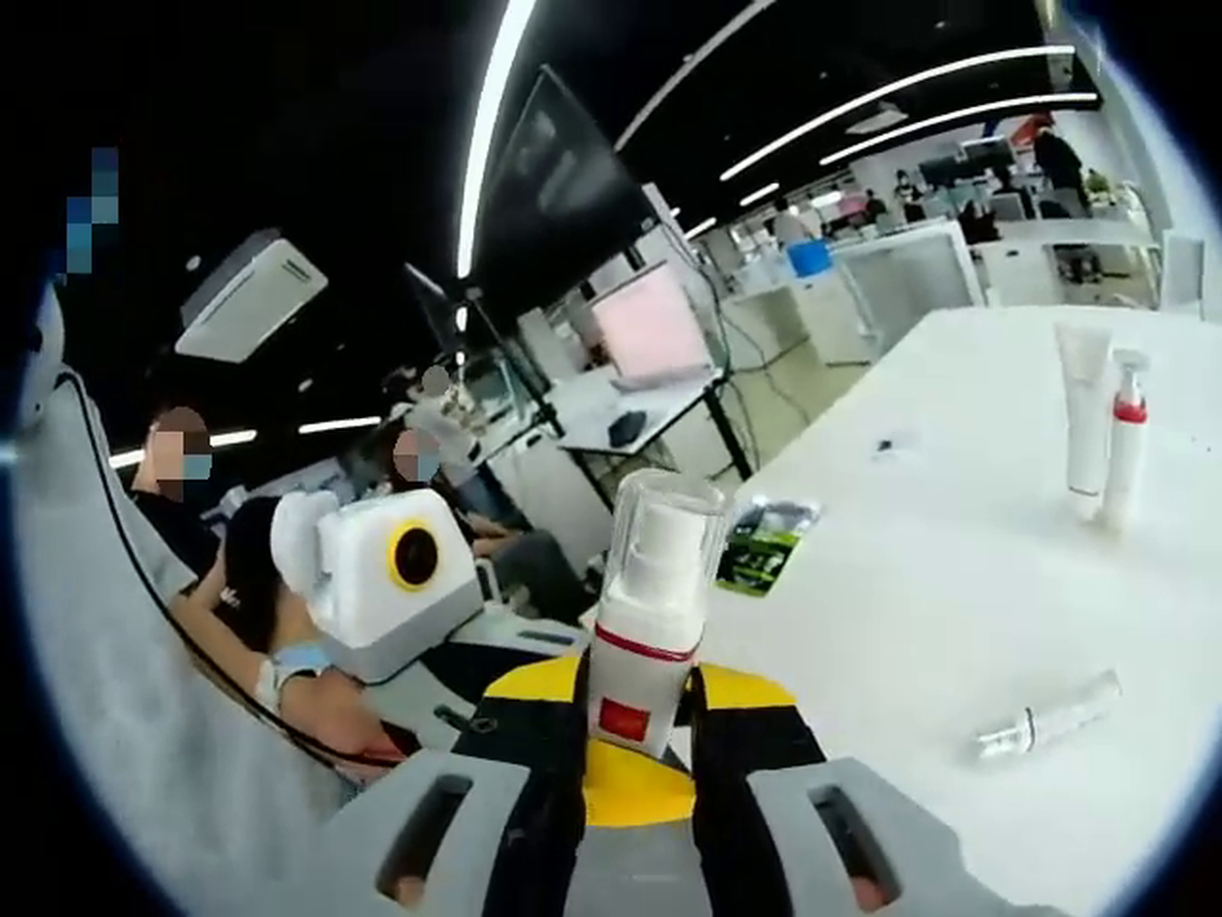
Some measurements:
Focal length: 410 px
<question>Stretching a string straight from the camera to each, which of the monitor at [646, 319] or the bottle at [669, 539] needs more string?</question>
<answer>the monitor</answer>
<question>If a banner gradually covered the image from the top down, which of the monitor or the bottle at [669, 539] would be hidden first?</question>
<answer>the monitor</answer>
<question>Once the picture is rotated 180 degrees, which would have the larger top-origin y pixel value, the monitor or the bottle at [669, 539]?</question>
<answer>the monitor</answer>
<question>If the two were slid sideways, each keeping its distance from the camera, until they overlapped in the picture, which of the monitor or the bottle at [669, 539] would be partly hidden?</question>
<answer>the monitor</answer>
